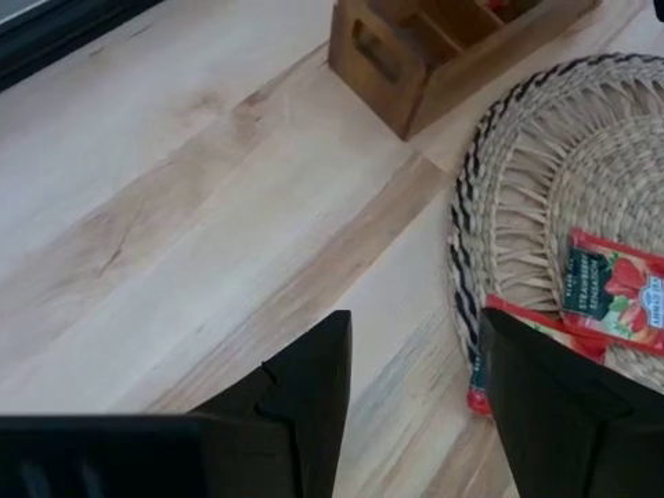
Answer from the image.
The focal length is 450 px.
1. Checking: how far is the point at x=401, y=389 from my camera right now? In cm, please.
23.2 cm
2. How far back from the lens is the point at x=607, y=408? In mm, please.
56 mm
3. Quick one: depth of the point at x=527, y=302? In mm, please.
251 mm
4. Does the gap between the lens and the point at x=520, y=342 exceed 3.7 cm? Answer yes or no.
yes
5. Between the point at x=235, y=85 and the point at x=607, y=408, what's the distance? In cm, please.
28.5 cm
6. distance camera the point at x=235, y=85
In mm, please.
293 mm
